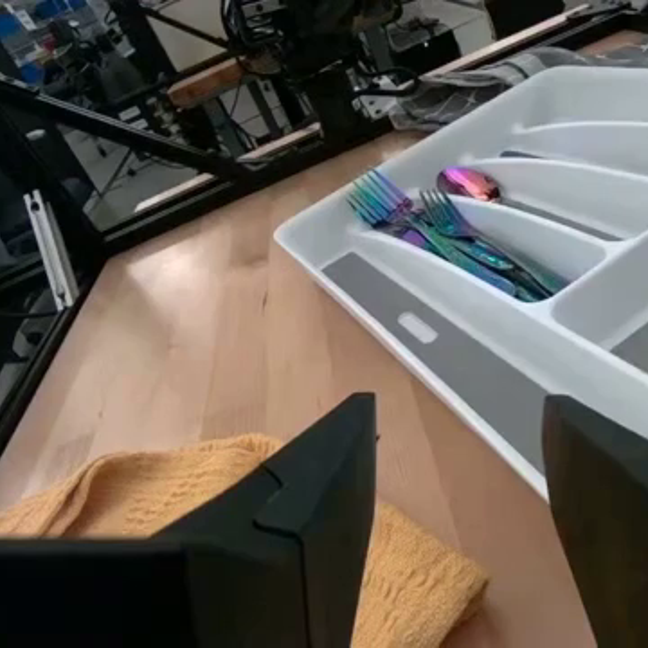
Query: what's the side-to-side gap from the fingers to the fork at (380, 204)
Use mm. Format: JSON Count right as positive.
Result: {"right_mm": -37}
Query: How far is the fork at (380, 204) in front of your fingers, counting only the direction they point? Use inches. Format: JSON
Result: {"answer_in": 15.6}
